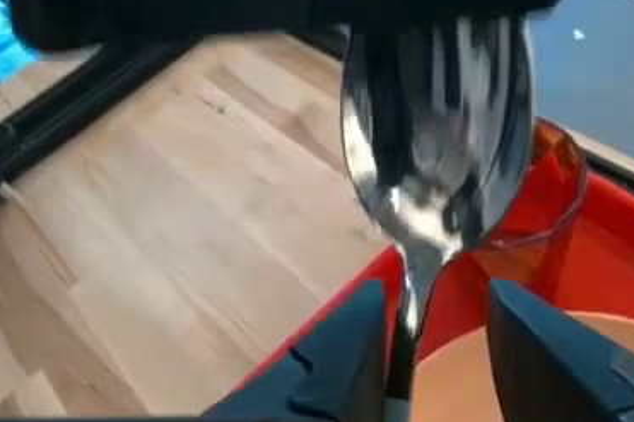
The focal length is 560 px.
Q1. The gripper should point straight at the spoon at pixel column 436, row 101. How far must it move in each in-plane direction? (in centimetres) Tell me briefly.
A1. Translate 0.3 cm to the left and 3.9 cm up.

